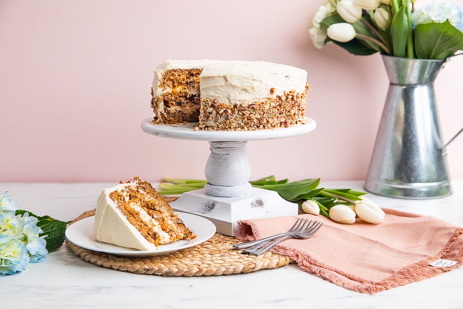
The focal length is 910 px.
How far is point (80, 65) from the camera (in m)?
1.663
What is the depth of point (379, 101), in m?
1.759
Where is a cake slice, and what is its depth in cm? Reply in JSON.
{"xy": [137, 218], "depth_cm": 123.5}
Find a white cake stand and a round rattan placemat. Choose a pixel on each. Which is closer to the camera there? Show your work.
White cake stand: pixel (230, 175), depth ≈ 137.6 cm
Round rattan placemat: pixel (186, 259), depth ≈ 122.4 cm
Comparison: 122.4 < 137.6
Closer to the camera: round rattan placemat
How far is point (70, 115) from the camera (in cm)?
168.4
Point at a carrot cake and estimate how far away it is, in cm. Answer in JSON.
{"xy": [229, 95], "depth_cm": 130.3}
